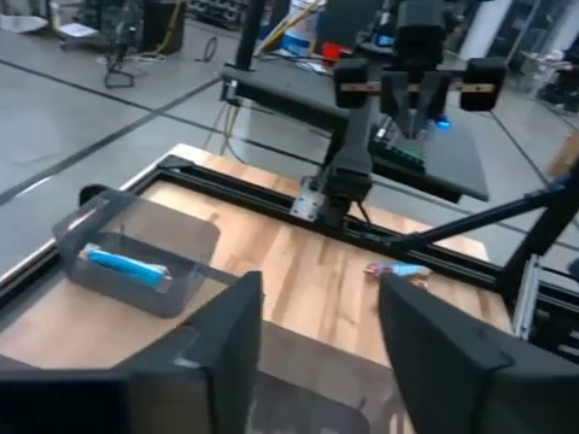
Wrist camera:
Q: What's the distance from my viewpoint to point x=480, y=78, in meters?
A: Depth: 0.434 m.
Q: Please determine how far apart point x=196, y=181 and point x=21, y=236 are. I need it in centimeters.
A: Roughly 141.0 cm.
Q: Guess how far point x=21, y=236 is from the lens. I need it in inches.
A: I'd say 69.0 in.
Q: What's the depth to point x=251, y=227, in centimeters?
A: Its depth is about 74.4 cm.
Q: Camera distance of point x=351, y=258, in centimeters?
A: About 73.5 cm.
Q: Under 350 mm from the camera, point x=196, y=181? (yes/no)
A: No
